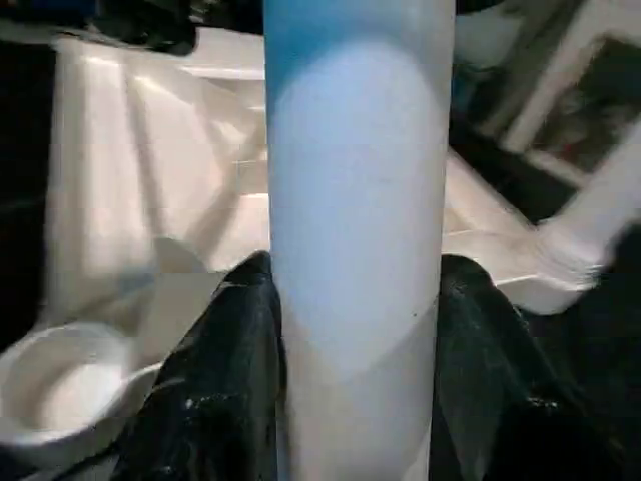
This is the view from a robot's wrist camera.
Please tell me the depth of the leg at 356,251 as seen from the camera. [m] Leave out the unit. 0.081
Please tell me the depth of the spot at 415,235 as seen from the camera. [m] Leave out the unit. 0.084
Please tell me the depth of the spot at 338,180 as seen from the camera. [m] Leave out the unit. 0.079
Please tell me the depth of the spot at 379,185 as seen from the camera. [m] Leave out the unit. 0.079
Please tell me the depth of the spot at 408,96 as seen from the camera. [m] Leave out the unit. 0.077
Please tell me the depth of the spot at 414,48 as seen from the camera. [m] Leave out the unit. 0.076
